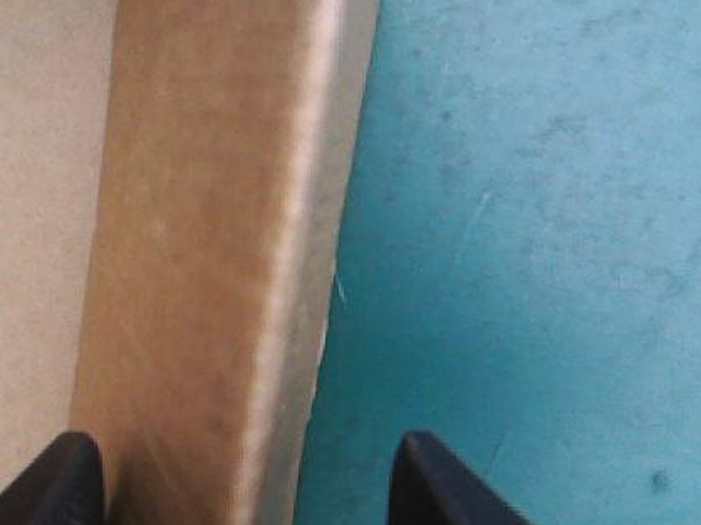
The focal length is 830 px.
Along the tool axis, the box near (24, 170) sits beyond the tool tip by 8.7 cm.
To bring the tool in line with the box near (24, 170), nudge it left.
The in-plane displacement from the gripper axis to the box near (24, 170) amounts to 5.1 cm to the left and 2.7 cm up.
